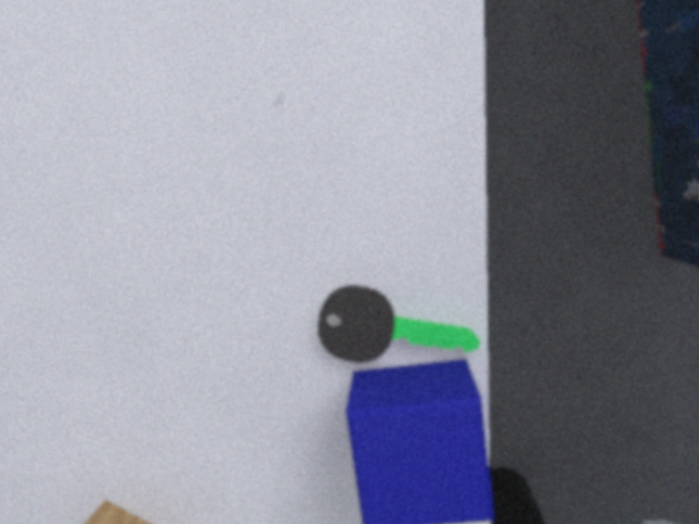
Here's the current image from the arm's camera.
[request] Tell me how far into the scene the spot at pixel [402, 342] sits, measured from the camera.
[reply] That's 16.2 centimeters.
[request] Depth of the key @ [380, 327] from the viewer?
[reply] Looks like 15.8 centimeters.
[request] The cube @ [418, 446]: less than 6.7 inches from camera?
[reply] yes
